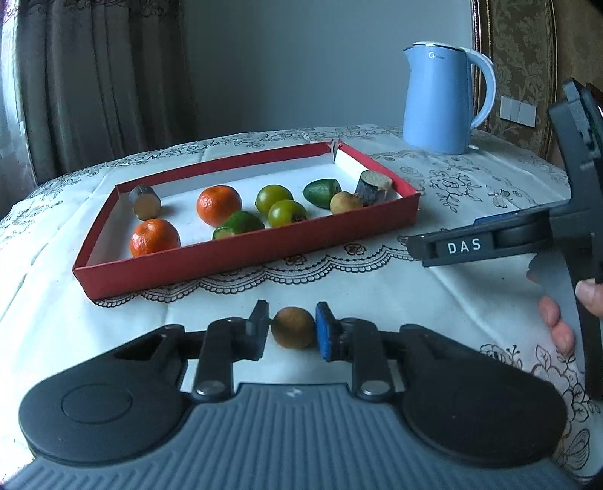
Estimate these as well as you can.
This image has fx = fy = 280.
Which is at a greater distance from the camera, the point at (269, 377) or the point at (412, 164)?

the point at (412, 164)

distance the point at (499, 267) and the point at (371, 287)
Say it as you would aloud.

one hundred thirty millimetres

What's the depth of the point at (371, 287) in this frame? Say it as you would aloud.

one hundred ninety-eight millimetres

the depth at the point at (114, 98)? Say it as you would aloud.

seven hundred seven millimetres

Give the depth of the point at (219, 290) relative to the camera. Say it as you would aloud.

two hundred one millimetres

what is distance of the point at (293, 243) to the camera
Say it as you would aloud.

two hundred twenty-one millimetres

Depth to the point at (499, 267), please. Say it as you would aloud.

two hundred four millimetres

